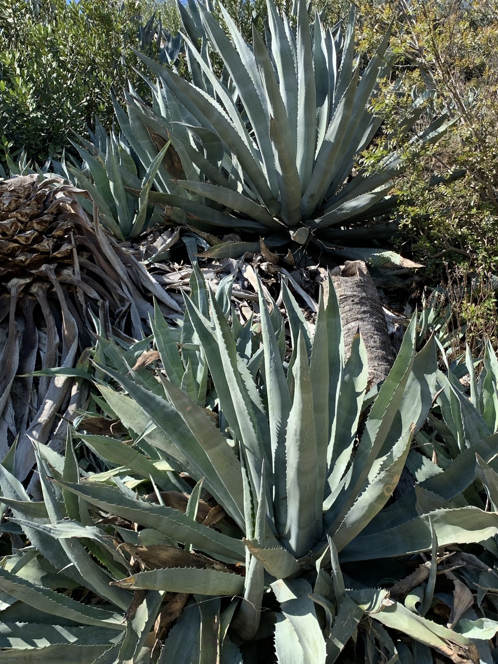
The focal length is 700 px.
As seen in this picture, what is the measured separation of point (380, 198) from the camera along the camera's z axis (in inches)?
169

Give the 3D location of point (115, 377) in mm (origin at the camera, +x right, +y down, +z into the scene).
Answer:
(-464, 158, 2493)

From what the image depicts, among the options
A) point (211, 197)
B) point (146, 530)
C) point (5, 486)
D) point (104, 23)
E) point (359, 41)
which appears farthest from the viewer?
point (104, 23)

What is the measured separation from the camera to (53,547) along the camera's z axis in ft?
8.08

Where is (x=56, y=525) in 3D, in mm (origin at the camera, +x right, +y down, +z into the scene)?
(-628, 634, 2358)

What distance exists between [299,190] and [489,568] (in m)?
2.42

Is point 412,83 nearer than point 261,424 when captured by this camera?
No

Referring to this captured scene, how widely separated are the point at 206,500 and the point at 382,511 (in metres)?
0.63

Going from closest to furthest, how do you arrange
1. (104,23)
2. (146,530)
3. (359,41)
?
(146,530) < (359,41) < (104,23)

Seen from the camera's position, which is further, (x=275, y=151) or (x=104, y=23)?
(x=104, y=23)

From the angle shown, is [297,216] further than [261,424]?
Yes

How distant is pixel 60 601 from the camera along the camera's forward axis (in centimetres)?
230

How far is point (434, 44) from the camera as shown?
435cm

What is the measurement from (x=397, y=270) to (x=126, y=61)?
145 inches

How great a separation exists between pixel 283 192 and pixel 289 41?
46.7 inches

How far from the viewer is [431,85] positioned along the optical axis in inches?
181

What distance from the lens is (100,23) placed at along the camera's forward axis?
6.54 meters

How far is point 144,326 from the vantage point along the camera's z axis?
3.72 meters

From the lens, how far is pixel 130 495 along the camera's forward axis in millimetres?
2297

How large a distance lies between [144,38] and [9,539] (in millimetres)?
5745

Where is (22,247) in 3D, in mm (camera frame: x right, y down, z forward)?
(-1121, -421, 3548)

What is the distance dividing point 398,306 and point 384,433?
7.73ft

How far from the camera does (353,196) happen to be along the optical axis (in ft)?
14.7
